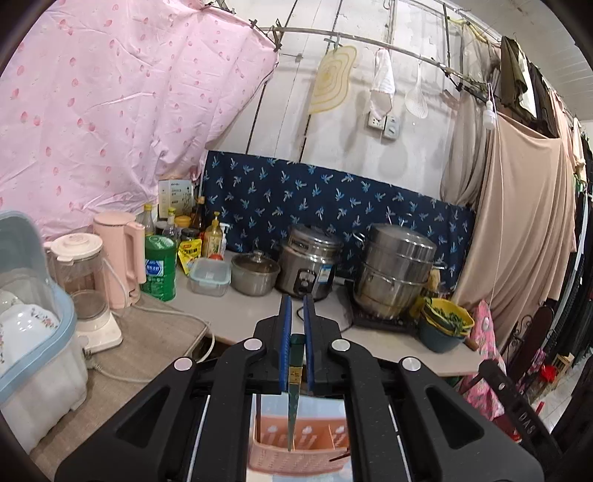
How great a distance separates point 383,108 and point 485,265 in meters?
0.930

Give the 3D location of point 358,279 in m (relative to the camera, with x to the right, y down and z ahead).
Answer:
(0.231, 0.149, 0.835)

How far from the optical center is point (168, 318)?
526 mm

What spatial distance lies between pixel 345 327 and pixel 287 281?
282 millimetres

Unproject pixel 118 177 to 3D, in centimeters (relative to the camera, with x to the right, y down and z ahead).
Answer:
(-54.5, -19.2, 51.5)

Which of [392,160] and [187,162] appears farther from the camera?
[392,160]

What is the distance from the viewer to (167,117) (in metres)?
0.682

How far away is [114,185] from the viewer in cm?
51.6

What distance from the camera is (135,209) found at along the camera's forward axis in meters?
0.678

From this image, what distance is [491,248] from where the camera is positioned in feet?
2.833

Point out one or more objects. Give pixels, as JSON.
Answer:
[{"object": "dish box", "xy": [29, 333]}, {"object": "green chopstick", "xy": [294, 393]}, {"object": "pink perforated utensil holder", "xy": [296, 454]}, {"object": "blender", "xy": [86, 285]}]

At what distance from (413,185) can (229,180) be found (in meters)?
0.974

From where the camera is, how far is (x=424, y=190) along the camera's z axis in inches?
43.65

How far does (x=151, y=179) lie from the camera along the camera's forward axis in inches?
29.32

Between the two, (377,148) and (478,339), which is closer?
(478,339)

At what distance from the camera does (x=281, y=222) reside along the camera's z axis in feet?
3.638

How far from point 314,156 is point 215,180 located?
523 mm

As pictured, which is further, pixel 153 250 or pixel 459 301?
pixel 459 301
